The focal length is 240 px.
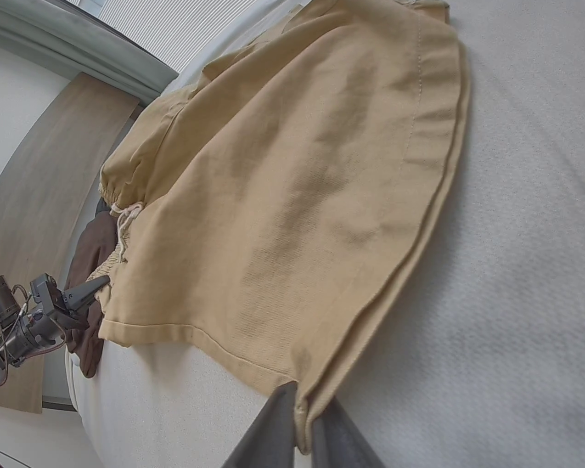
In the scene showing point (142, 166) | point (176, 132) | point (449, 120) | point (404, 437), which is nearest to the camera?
point (404, 437)

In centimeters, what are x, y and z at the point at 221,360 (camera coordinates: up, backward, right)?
(-6.7, -11.4, -3.9)

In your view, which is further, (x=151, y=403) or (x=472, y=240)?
(x=151, y=403)

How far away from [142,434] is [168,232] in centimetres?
18.7

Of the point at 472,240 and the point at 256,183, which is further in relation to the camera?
the point at 256,183

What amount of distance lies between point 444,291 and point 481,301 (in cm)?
1.2

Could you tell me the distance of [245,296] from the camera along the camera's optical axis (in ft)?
0.369

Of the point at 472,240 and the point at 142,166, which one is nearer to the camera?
the point at 472,240

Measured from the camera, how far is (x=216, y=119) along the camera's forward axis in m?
0.196

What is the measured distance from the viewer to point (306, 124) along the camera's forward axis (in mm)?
122

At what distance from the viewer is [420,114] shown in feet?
0.302

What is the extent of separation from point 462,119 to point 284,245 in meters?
0.095

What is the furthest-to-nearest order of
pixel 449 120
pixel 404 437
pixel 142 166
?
pixel 142 166
pixel 449 120
pixel 404 437

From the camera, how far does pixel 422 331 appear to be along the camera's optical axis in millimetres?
66

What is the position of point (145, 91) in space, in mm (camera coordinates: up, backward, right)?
(778, -1076, -785)

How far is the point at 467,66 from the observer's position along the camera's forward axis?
0.086 metres

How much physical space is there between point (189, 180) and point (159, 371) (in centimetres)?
15.0

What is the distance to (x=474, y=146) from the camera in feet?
0.244

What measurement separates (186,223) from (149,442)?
18.6cm

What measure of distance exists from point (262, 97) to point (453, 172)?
11.4 centimetres

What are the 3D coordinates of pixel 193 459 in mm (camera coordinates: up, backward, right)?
(-136, -102, -64)

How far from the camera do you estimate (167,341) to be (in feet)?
0.431

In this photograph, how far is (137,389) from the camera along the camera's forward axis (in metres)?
0.175
